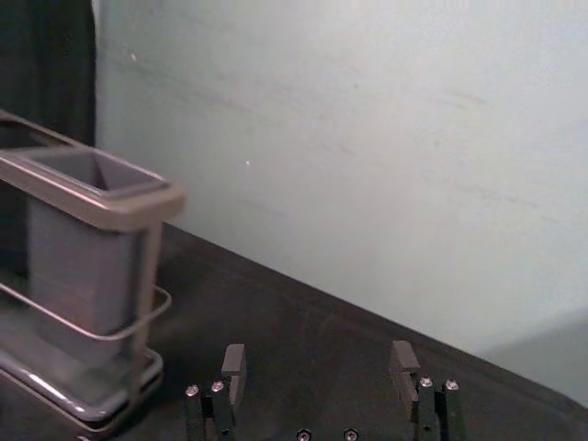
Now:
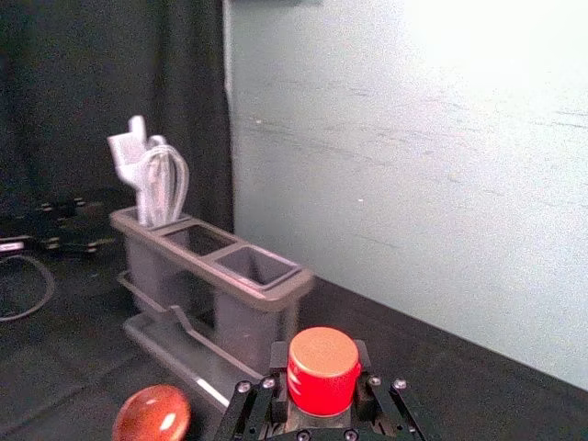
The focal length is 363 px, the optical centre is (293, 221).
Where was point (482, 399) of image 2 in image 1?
[371, 362]
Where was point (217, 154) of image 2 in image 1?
[74, 89]
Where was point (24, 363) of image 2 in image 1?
out of view
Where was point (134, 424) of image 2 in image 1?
out of view
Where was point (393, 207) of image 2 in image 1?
[282, 172]
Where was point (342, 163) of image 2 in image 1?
[230, 119]
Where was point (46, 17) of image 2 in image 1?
out of view
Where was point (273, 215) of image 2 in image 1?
hidden
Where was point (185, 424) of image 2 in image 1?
out of view
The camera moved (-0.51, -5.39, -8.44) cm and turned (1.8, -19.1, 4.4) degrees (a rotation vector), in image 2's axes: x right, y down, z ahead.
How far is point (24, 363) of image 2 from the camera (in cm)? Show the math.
Same point in image 1: out of view, so can't triangulate
Depth by eye ≈ 39.6 cm
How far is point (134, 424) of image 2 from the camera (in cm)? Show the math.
Same point in image 1: out of view, so can't triangulate
Depth by eye ≈ 32.0 cm
